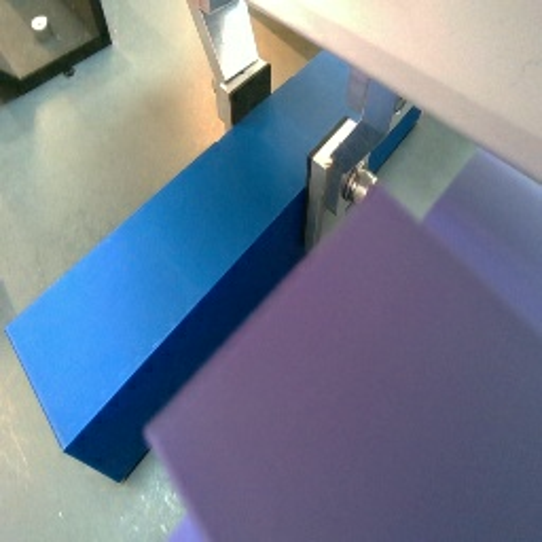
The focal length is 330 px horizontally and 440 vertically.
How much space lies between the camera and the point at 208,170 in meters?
0.141

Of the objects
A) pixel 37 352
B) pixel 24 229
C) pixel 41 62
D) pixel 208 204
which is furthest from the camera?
pixel 41 62

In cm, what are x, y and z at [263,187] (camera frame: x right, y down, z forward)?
(-0.1, -2.6, 13.5)

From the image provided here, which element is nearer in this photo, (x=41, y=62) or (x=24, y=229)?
(x=24, y=229)

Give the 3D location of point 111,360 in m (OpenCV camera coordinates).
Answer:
(-0.049, 0.022, 0.105)

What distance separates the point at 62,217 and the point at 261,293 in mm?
99

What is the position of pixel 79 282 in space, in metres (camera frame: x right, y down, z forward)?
(-0.066, 0.003, 0.117)

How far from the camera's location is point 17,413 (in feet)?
0.395

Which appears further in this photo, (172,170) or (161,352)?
(172,170)

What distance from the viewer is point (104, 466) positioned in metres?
0.115

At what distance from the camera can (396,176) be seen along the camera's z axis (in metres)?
0.173

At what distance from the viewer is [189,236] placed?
126 millimetres

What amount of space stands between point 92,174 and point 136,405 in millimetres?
101

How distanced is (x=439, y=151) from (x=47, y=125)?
0.217m

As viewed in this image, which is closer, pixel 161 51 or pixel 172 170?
pixel 172 170

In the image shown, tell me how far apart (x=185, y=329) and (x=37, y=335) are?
48mm

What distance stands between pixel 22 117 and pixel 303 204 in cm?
16.5

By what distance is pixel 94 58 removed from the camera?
0.678 ft

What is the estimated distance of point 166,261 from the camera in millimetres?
121

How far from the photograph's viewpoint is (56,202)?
0.160m

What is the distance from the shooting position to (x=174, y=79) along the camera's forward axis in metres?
0.201

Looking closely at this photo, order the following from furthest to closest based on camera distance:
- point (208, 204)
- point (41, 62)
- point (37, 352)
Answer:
point (41, 62), point (208, 204), point (37, 352)

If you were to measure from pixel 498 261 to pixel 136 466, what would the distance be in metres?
0.118
